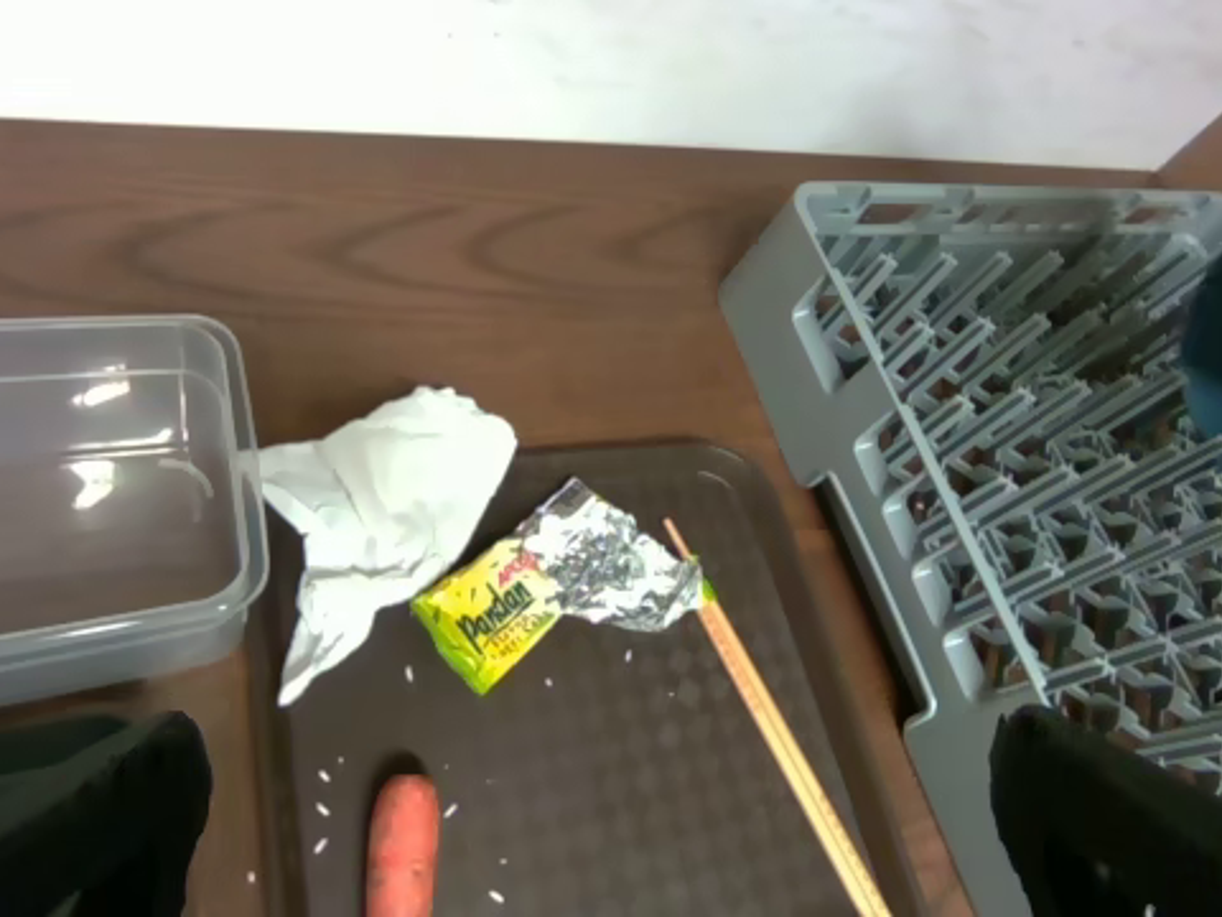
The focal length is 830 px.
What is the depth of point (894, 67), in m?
0.649
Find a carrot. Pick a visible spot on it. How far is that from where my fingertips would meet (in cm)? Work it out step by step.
Where the fingertips would meet: pixel (593, 751), depth ≈ 9.5 cm
Carrot: pixel (406, 818), depth ≈ 34.8 cm
Forward = object depth - fingertip depth = 34.8 - 9.5 = 25.3 cm
Right of the fingertips ≈ -8.2 cm
Down from the fingertips ≈ 11.8 cm
Straight-line distance = √(forward² + right² + down²) = √(25.3² + (-8.2)² + 11.8²) = 29.1 cm
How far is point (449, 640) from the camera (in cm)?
40.4
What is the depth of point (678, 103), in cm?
61.9
